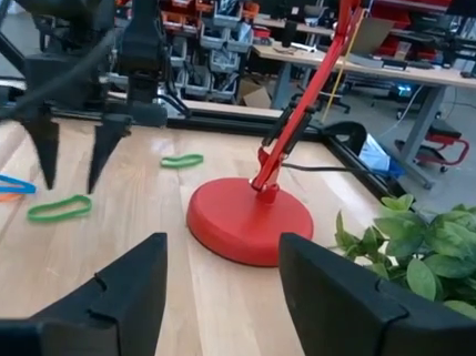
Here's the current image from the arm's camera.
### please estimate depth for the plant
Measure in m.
0.20

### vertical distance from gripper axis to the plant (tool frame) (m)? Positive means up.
-0.05

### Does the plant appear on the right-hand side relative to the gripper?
Yes.

